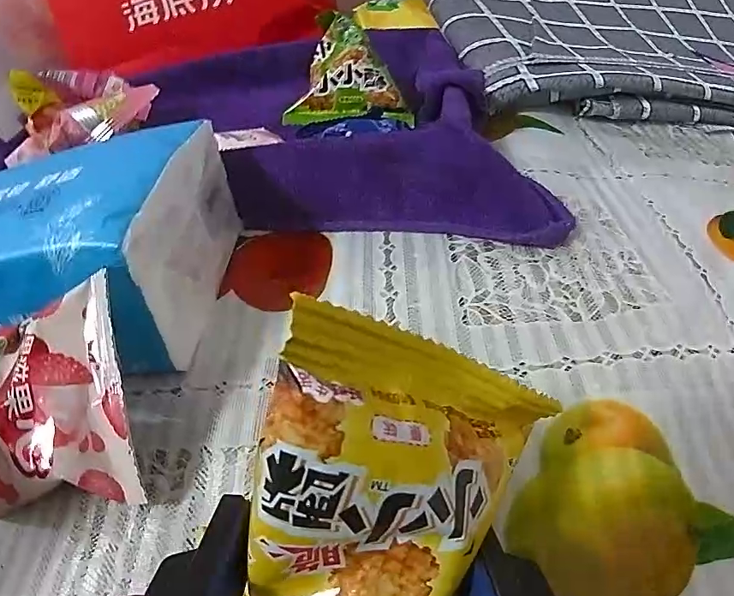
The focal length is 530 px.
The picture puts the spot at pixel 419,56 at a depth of 34 centimetres.
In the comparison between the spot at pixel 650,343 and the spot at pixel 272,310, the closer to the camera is the spot at pixel 650,343.
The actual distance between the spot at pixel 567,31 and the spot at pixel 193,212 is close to 30 centimetres.
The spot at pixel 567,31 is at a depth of 33 centimetres.
